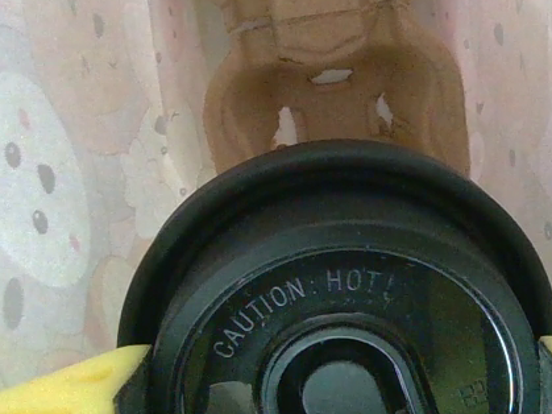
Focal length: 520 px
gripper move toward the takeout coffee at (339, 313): 1 millimeter to the left, 17 millimeters up, 5 millimeters back.
